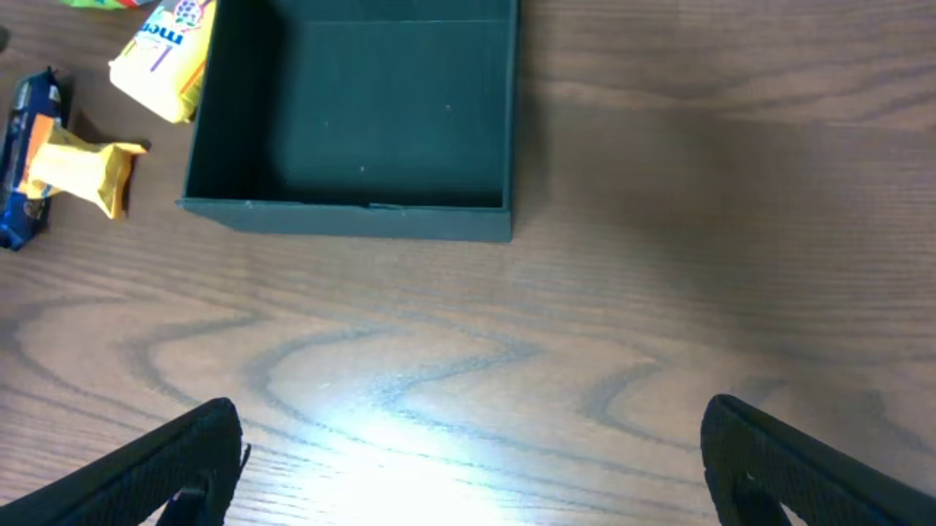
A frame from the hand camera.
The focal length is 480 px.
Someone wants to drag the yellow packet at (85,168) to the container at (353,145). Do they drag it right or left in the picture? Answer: right
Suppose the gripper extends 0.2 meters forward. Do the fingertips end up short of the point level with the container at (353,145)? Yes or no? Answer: Yes
